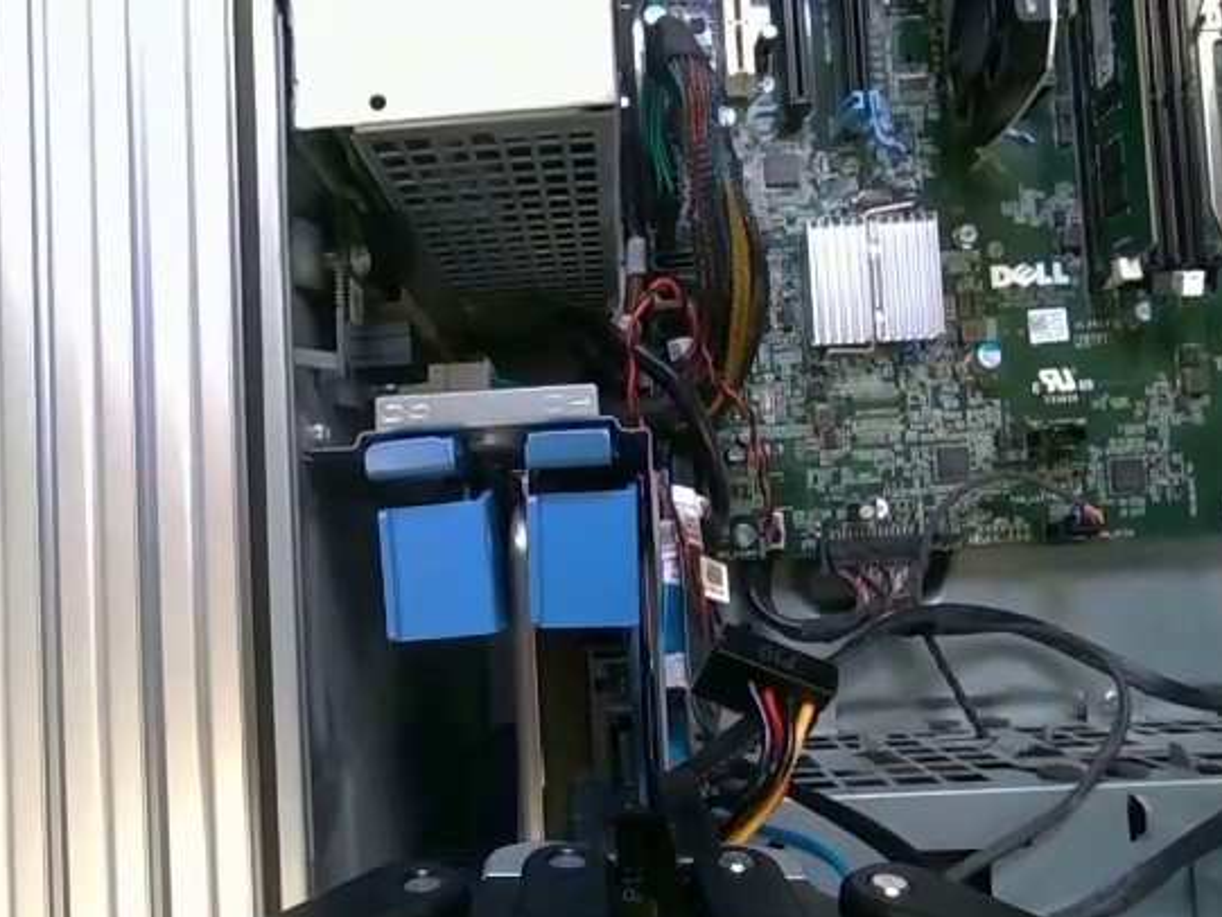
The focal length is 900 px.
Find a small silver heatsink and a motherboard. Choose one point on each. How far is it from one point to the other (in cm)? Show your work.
Small silver heatsink: at (875, 269), depth: about 30.4 cm
Motherboard: at (1137, 385), depth: about 30.3 cm
Difference across the image: about 9.8 cm
Depth difference = 30.4 - 30.3 = 0.1 cm
Distance = sqrt(difference across the image^2 + depth difference^2) = sqrt(9.8^2 + 0.1^2) = 9.8 cm
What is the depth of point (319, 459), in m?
0.177
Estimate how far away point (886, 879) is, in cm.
11.0
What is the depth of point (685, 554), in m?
0.256
